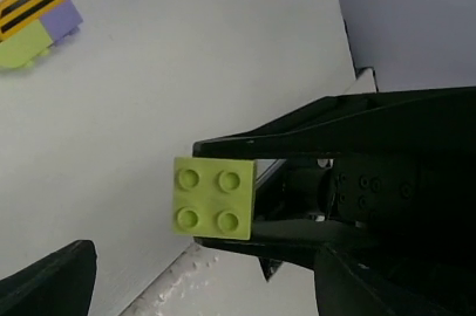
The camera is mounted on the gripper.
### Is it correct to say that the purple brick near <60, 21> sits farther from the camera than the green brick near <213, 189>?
yes

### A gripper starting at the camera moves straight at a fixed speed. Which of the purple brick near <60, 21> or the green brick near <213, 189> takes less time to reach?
the green brick

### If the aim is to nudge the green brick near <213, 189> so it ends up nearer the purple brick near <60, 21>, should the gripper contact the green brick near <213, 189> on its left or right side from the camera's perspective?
right

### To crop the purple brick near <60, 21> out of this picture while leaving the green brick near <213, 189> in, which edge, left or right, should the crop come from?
left

